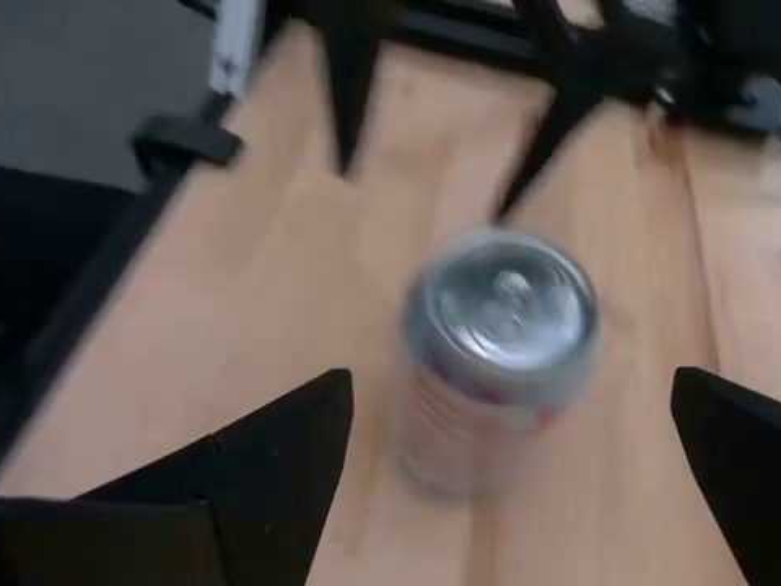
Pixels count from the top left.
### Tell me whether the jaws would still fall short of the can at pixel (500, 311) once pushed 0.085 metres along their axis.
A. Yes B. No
B

